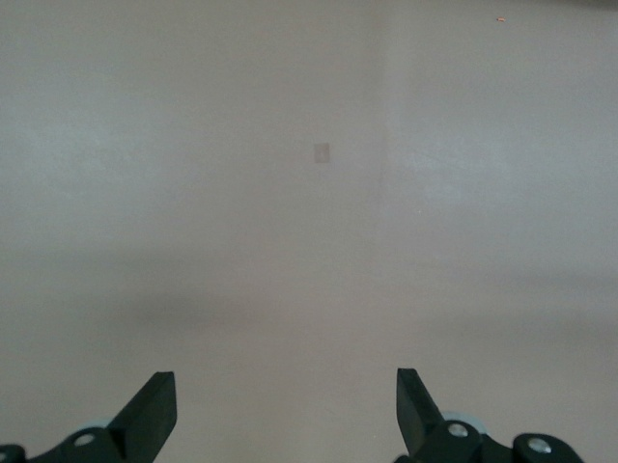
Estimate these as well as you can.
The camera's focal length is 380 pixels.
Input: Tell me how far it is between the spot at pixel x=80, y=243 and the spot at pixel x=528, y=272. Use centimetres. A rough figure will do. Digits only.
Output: 71
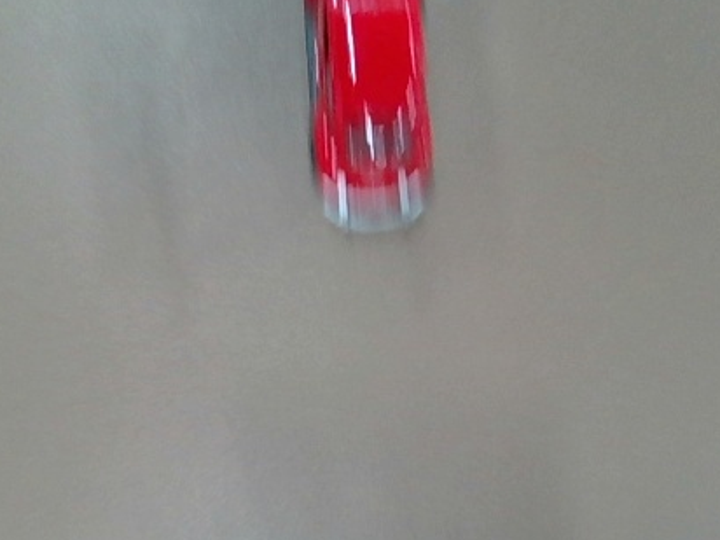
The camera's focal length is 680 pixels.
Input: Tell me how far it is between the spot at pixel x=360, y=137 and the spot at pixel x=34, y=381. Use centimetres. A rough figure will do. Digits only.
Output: 16
